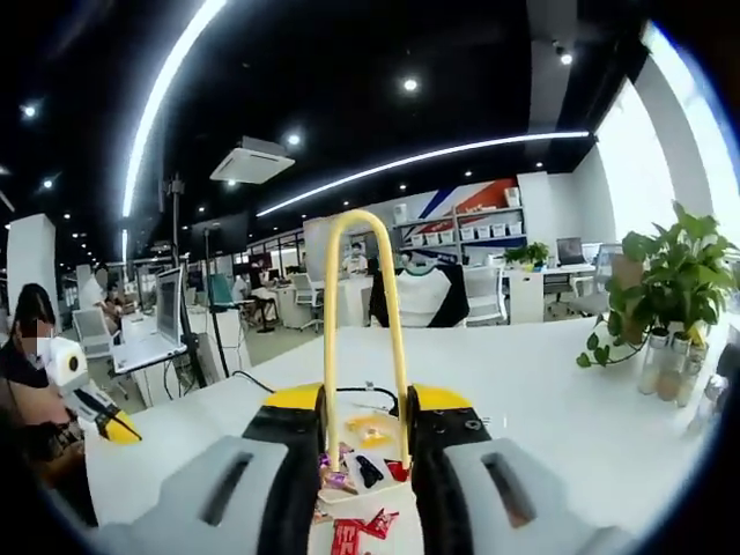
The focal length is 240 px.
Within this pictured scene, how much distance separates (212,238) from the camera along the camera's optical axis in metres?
1.700

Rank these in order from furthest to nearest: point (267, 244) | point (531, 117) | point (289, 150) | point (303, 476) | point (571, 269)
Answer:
1. point (267, 244)
2. point (289, 150)
3. point (531, 117)
4. point (571, 269)
5. point (303, 476)

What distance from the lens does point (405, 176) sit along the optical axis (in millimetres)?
4714

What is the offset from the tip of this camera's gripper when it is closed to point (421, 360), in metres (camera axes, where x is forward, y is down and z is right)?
(0.547, 0.193, 0.150)

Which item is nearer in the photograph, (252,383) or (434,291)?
(252,383)

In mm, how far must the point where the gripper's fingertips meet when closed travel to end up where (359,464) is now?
247

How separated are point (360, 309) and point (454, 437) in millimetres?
3692

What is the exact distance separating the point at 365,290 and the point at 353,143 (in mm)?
2315

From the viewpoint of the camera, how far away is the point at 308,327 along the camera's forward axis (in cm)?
401.5

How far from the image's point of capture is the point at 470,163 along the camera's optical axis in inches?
161.74

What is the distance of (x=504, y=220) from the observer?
410.2cm

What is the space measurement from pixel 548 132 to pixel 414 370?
397.2 cm

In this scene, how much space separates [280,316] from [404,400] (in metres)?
4.468

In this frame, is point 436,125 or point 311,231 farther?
point 311,231

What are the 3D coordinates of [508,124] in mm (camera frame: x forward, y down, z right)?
(2563, -2184, 2038)

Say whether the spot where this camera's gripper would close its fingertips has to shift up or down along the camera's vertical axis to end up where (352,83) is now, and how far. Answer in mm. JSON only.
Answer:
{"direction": "up", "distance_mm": 2061}

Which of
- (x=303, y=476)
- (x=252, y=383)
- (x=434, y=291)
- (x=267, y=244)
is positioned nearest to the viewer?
(x=303, y=476)

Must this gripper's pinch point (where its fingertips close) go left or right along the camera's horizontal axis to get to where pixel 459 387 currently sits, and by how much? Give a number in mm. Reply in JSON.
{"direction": "right", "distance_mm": 198}

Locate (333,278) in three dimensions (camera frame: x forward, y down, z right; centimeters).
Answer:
(8.8, 0.1, -1.2)

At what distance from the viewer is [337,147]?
330.8cm

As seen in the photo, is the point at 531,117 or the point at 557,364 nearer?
the point at 557,364

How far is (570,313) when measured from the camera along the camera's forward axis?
2350 mm

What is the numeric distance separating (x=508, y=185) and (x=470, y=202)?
92.3 cm

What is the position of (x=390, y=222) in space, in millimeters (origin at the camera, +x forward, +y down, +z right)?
(5410, -1205, 533)

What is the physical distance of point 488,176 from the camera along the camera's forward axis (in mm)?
4237

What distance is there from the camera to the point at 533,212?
3711 mm

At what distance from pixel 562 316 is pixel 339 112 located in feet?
12.505
